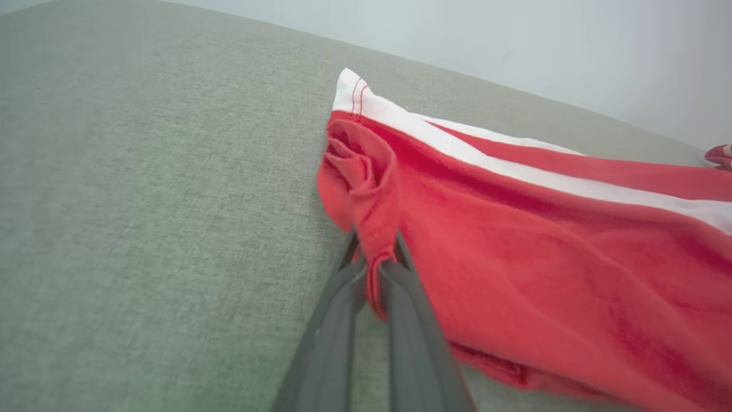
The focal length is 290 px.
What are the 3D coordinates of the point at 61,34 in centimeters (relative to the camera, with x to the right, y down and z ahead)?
(-24.5, -13.9, 21.9)

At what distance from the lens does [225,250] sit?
130 millimetres

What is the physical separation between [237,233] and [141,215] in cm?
4.5

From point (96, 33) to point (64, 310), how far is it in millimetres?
246

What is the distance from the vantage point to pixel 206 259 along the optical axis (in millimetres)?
126

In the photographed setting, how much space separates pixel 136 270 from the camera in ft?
0.38

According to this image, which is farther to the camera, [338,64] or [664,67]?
[664,67]

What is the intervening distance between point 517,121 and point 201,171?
27.5cm

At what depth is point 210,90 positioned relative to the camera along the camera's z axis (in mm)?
200

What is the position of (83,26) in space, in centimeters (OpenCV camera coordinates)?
(-24.1, -15.4, 23.4)

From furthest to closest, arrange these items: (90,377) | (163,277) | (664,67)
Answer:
(664,67) → (163,277) → (90,377)

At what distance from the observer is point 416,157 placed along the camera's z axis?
186 millimetres

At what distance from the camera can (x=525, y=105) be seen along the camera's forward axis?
315 millimetres

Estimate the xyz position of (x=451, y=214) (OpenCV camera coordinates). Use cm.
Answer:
(5.0, 0.5, 16.7)

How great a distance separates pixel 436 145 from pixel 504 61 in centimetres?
44.2

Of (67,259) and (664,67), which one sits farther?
(664,67)

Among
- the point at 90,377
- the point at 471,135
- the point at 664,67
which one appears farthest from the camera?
the point at 664,67

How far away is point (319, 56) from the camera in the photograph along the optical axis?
0.921ft

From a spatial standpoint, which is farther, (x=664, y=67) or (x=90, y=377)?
(x=664, y=67)

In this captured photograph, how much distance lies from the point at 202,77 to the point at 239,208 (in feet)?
0.42

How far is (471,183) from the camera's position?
0.18 meters

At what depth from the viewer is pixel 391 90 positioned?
26.1cm

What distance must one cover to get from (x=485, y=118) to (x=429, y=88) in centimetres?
6.3
